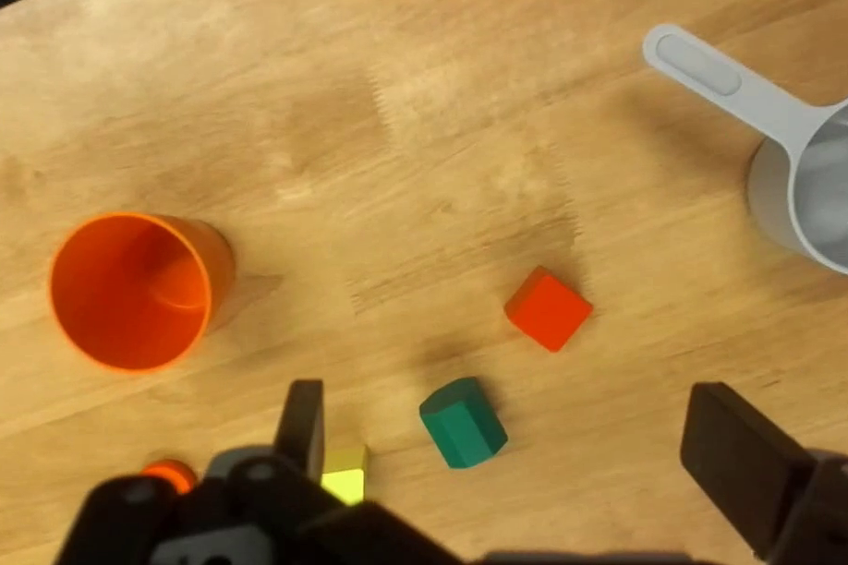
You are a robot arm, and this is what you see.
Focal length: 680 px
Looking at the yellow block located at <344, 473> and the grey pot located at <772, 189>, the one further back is the yellow block.
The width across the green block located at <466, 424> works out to 39 millimetres.
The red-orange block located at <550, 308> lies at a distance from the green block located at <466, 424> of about 77 millimetres.
